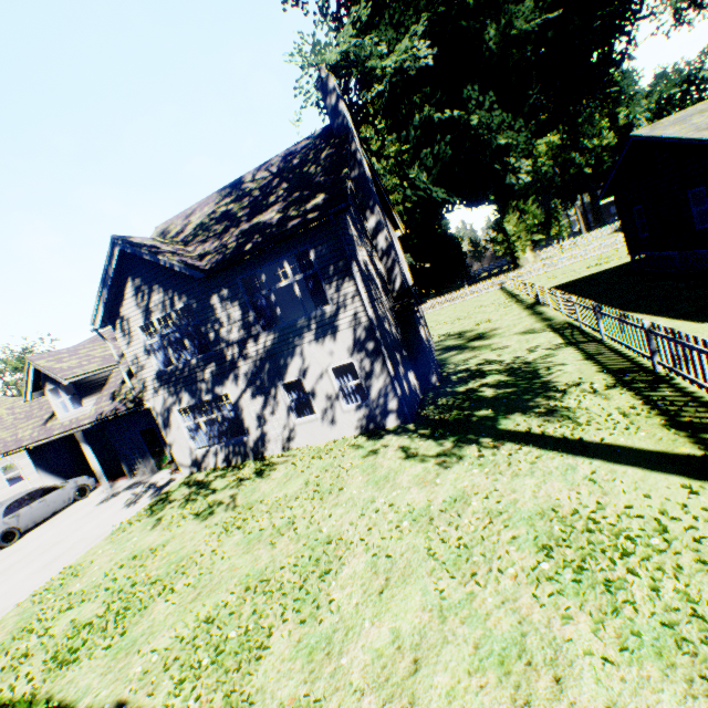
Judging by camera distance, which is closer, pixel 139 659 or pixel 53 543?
pixel 139 659

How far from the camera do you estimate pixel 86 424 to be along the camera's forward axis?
1551 centimetres

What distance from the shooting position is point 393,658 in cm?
435

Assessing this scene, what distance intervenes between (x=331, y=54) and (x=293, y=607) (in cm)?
3711

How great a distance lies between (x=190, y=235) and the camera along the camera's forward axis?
48.6ft

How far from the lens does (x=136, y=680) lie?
5.48 metres

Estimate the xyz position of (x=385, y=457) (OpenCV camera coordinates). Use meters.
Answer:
(0.86, 2.82, 9.65)

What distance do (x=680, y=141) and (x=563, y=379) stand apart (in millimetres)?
10758

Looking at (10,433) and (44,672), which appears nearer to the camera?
(44,672)

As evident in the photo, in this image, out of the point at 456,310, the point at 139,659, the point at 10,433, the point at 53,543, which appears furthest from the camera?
the point at 456,310

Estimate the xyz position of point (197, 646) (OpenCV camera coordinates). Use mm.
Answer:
(-2491, 4656, 5633)

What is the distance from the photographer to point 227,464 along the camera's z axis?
14055 mm

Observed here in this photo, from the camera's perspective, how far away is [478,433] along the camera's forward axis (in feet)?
29.6

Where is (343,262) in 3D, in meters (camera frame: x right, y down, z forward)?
(-0.32, -2.77, 10.73)

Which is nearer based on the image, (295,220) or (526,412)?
(526,412)

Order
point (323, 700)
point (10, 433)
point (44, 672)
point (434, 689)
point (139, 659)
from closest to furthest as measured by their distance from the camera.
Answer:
1. point (434, 689)
2. point (323, 700)
3. point (139, 659)
4. point (44, 672)
5. point (10, 433)

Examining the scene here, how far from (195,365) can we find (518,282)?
83.9 feet

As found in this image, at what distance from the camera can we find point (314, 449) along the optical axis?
12039mm

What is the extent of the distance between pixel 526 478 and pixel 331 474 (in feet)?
16.9

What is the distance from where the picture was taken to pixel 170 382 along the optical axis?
13.8m

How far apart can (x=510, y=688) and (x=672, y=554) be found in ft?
8.44

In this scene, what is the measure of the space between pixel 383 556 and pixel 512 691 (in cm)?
272

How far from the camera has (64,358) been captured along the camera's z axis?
16.1 m
